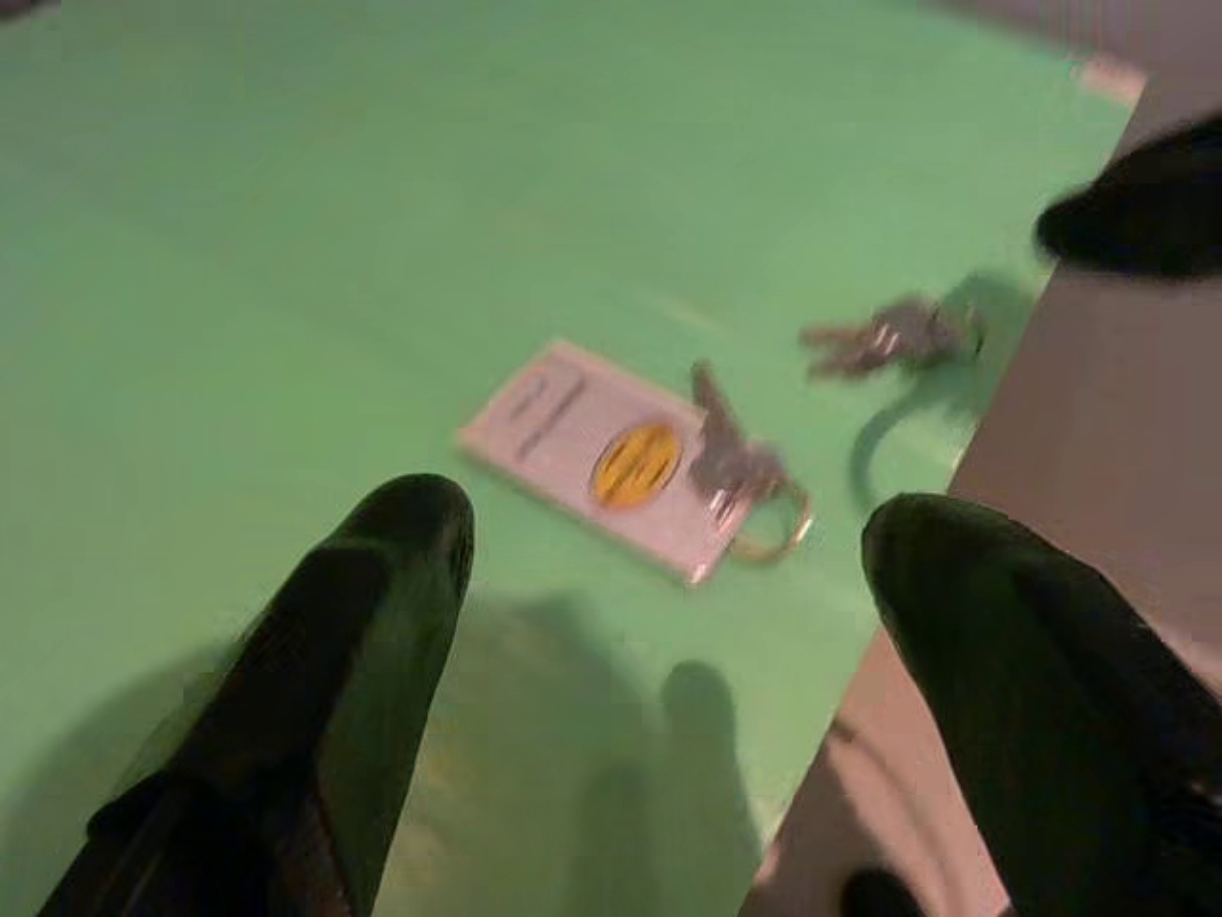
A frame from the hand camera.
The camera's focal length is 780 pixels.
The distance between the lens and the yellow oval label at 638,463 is 22.3 cm.
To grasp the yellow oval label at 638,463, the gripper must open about 2.0 cm.
